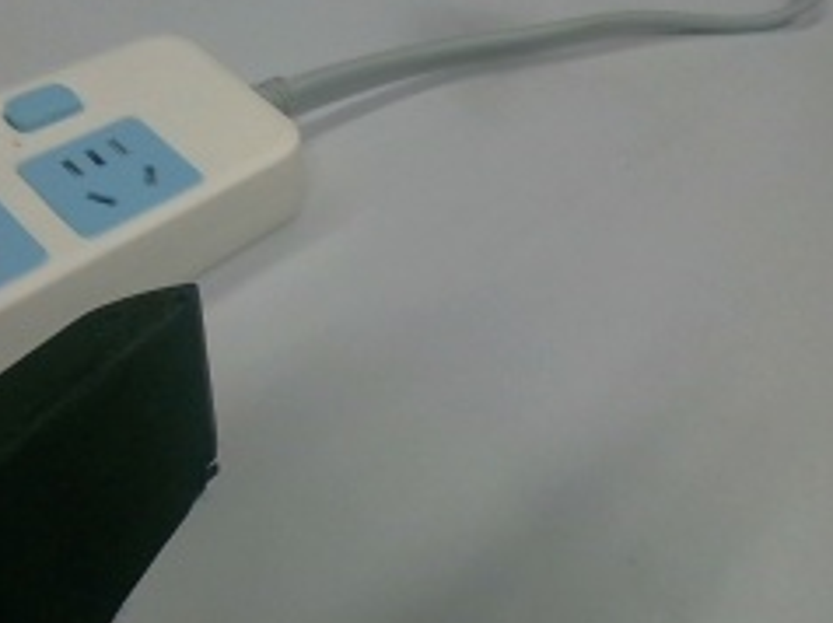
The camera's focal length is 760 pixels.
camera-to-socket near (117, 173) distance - 19.7 cm
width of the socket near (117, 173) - 3.2 cm
